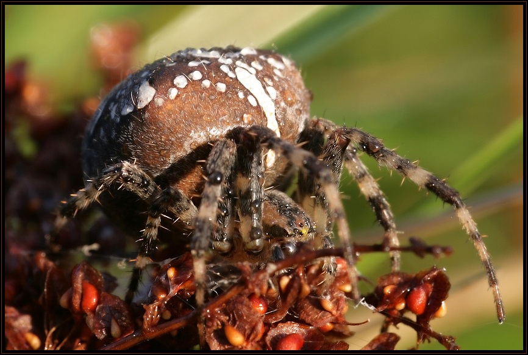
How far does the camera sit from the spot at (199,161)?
The depth is 4.3cm.
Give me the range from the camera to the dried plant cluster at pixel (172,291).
The camera is 3.7cm from the dried plant cluster at pixel (172,291).
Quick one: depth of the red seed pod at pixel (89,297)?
About 3.9cm.
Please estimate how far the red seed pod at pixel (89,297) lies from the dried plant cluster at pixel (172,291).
About 0.5cm, straight-line.
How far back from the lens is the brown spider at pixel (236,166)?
Depth: 4.3cm.
